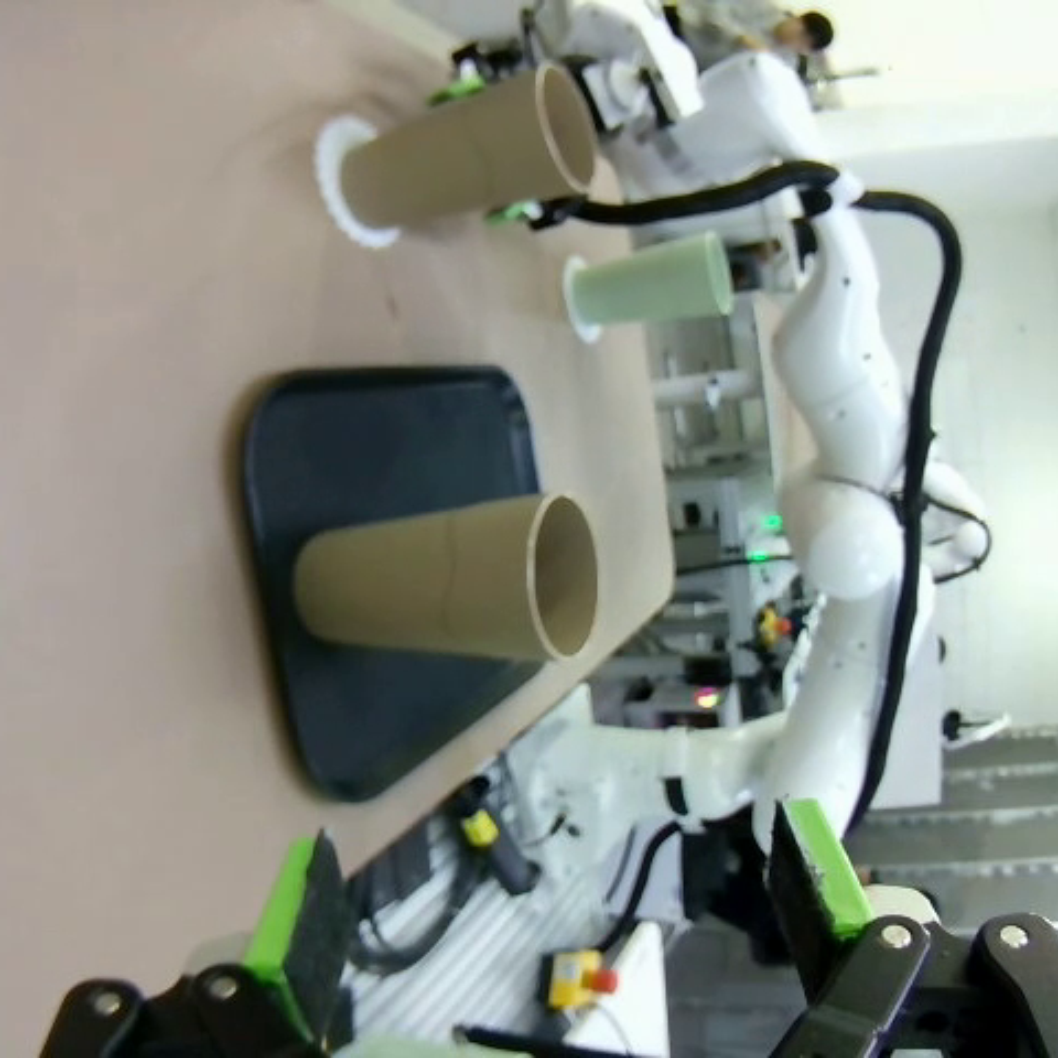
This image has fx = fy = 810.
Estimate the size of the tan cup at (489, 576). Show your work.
Real size ≈ 16.9 cm
Edge pixels: (294, 576), (596, 576)
Apparent size = 596 − 294 = 302 px
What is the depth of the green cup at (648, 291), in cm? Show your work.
Real size ≈ 7.6 cm
Edge pixels: (640, 249), (654, 321)
Apparent size = √((654 − 640)² + (321 − 249)²) = 73 px
Distance = focal length × real size / apparent size = 810 × 7.6 / 73 = 84.3 cm
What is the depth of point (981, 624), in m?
4.342
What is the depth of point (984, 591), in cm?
431.1
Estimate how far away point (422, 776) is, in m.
0.547
